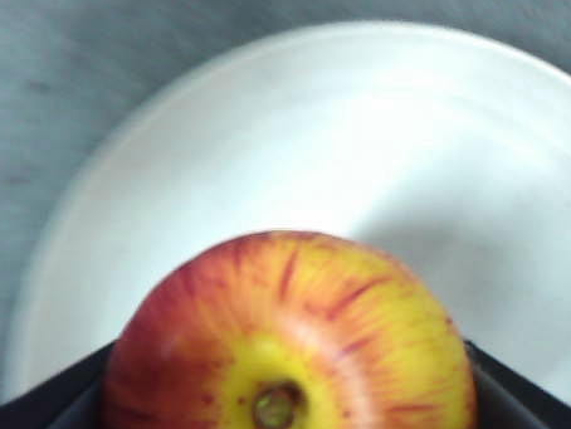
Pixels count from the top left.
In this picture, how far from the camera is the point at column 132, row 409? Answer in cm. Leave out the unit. 9.4
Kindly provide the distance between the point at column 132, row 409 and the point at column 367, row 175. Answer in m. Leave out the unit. 0.116
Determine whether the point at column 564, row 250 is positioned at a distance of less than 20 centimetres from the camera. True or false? true
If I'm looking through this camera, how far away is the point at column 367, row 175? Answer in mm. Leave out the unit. 187
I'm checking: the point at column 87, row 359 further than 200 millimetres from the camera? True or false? false
